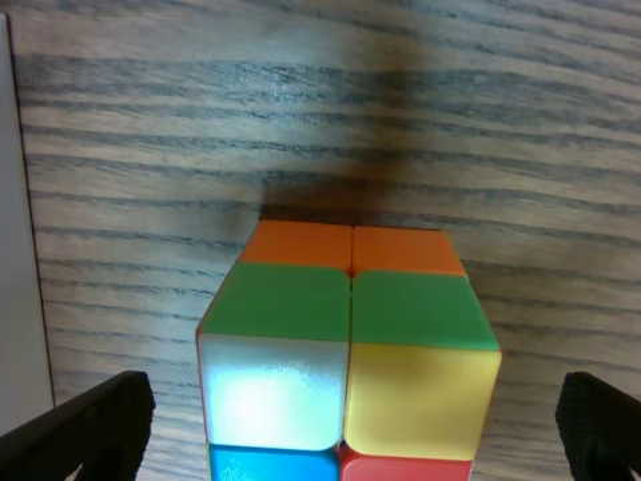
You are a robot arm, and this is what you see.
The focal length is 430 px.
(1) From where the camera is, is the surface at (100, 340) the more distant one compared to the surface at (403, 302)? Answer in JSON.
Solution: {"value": true}
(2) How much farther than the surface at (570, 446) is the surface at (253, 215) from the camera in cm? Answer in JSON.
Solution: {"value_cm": 3}
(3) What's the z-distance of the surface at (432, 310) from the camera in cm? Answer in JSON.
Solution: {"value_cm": 8}
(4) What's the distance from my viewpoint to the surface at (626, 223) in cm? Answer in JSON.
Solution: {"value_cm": 11}
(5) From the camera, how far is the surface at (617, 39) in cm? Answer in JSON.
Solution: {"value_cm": 9}
